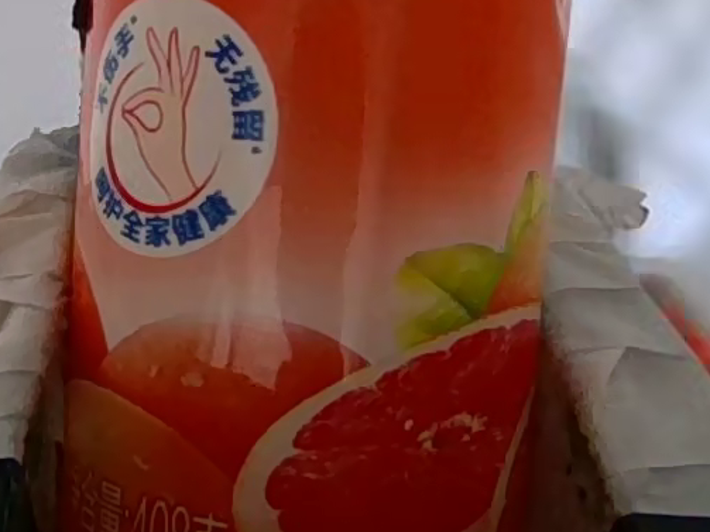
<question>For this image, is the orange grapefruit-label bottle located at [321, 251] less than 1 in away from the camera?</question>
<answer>No.</answer>
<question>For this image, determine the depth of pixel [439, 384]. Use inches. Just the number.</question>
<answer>3.8</answer>
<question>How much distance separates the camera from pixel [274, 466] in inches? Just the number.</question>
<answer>3.7</answer>
